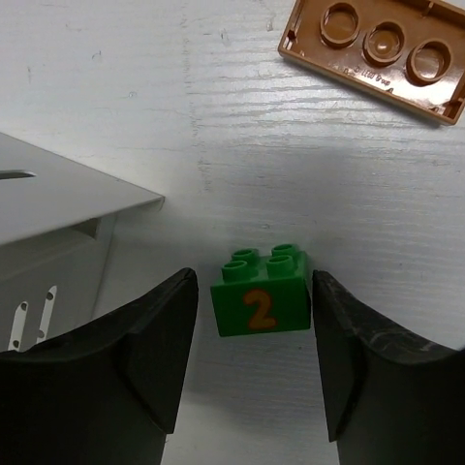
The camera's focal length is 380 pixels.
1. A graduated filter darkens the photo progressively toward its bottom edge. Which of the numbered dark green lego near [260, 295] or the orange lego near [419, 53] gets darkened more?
the numbered dark green lego
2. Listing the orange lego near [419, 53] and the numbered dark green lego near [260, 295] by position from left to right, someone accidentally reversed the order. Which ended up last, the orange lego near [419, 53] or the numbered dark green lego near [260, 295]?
the numbered dark green lego
